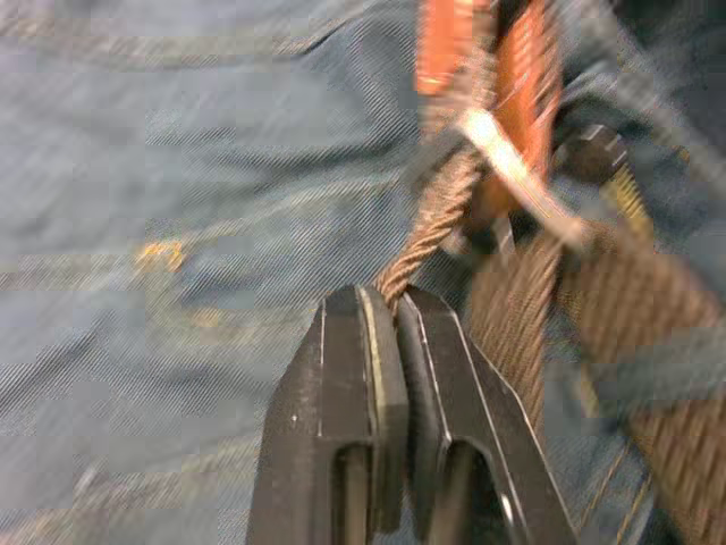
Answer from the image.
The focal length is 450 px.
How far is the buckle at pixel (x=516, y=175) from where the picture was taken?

8 cm.

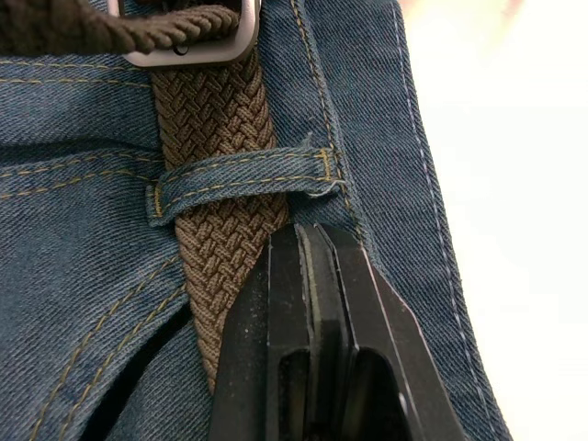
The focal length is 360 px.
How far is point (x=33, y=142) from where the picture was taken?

9 cm.

